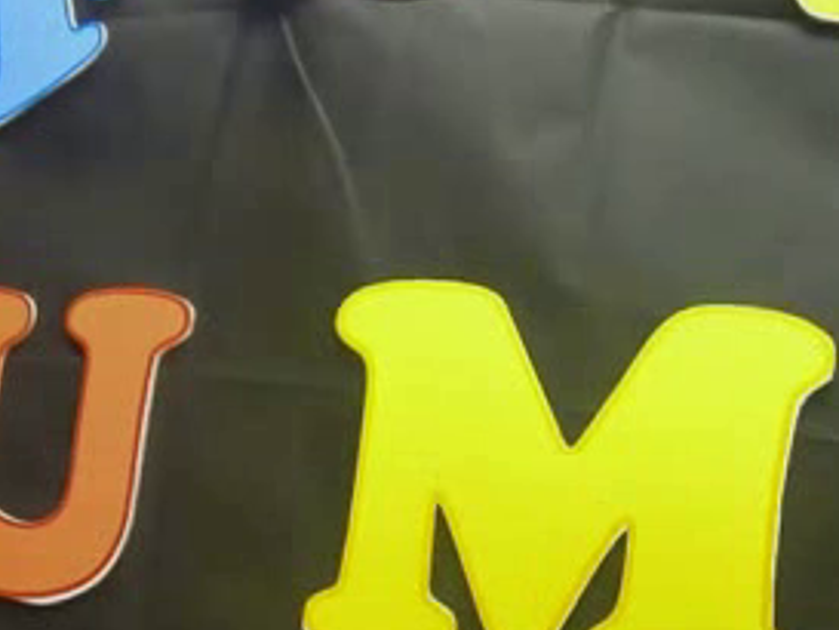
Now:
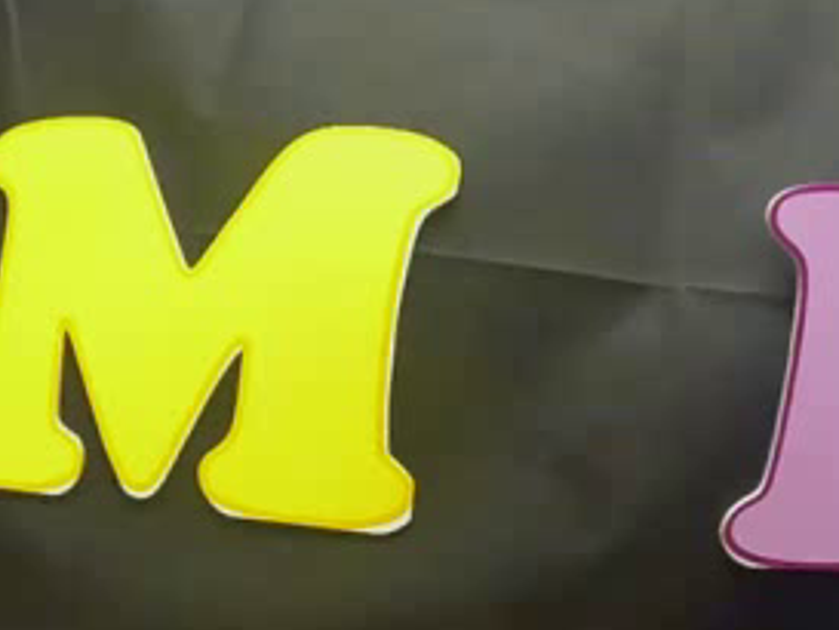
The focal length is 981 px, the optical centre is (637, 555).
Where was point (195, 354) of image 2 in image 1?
[577, 532]
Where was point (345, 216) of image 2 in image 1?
[726, 398]
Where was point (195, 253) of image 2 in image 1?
[573, 430]
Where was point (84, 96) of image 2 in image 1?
[437, 257]
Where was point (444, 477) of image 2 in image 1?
out of view
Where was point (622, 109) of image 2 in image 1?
out of view
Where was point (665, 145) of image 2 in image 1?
out of view
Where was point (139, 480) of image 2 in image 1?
out of view
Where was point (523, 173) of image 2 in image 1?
out of view
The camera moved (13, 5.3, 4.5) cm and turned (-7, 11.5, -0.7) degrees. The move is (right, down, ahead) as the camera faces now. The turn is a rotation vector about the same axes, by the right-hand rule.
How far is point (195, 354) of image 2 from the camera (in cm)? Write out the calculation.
Same point in image 1: (577, 532)
Lens distortion: too large to triangulate
Depth: about 62.8 cm
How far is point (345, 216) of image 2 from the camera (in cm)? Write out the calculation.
Same point in image 1: (726, 398)
Lens distortion: too large to triangulate
Depth: about 62.6 cm
